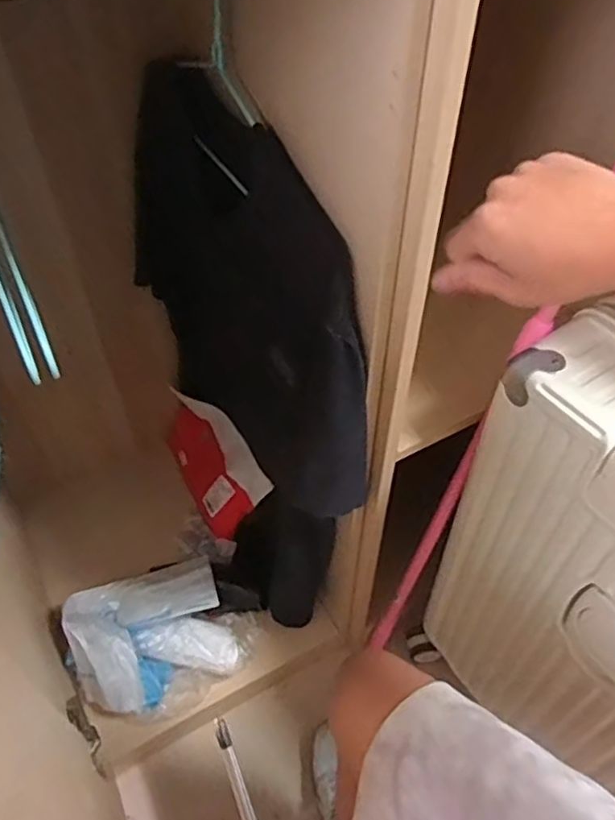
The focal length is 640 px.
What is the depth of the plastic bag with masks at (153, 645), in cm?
100.8
